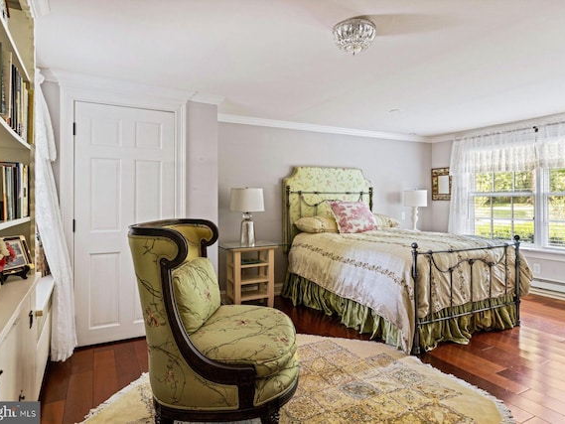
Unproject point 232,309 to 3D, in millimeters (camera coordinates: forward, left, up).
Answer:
(2174, 296, -581)

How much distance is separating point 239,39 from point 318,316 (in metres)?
2.82

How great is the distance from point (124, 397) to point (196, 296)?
103 cm

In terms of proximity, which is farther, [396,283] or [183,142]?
[183,142]

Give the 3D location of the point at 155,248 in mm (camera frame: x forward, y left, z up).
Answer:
(1558, 542, -157)

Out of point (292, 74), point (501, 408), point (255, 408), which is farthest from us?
point (292, 74)

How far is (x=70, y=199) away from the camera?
10.0 feet

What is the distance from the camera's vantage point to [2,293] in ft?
5.26

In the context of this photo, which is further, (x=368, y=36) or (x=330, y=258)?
(x=330, y=258)

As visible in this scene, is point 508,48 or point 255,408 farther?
point 508,48

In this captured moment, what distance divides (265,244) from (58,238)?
2.01m

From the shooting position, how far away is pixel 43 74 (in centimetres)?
291

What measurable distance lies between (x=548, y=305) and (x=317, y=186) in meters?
3.07

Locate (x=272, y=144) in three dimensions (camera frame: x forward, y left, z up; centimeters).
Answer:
(476, 13, 88)

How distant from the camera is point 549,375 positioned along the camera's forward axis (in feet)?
8.15

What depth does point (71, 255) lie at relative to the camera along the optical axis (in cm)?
307

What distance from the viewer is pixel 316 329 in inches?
138

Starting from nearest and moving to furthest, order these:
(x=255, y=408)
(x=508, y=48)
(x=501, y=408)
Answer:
(x=255, y=408)
(x=501, y=408)
(x=508, y=48)

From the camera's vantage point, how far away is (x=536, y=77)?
3.07 metres

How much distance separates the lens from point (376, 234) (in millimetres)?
4149

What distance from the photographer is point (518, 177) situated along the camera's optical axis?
4.99 m

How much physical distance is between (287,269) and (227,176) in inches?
56.4

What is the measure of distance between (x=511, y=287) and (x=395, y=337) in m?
1.37
